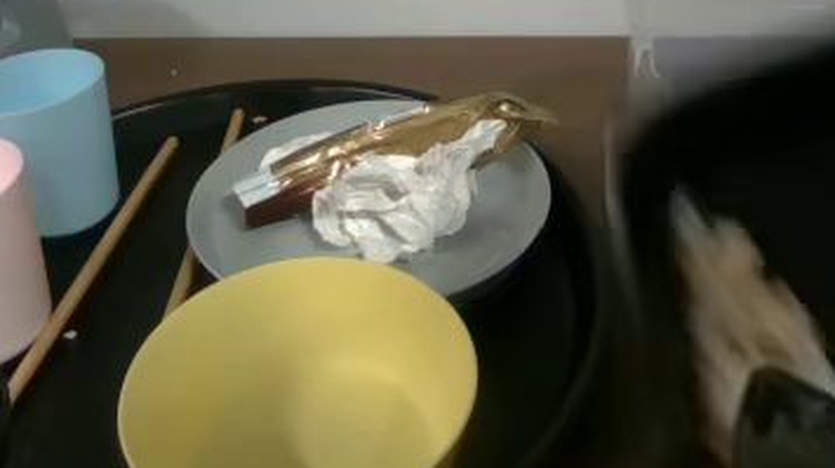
sideways move to the bowl at pixel (297, 393) (mm; count left as positive): +29
gripper advance needed to reach the bowl at pixel (297, 393) (mm): 158
